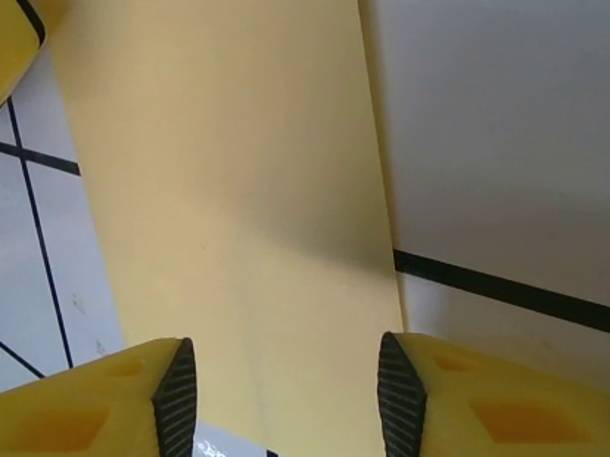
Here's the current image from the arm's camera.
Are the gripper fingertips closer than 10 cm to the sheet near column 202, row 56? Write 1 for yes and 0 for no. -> 1
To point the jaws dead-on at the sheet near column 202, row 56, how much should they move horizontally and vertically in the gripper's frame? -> 1.7 cm to the left / 3.7 cm up
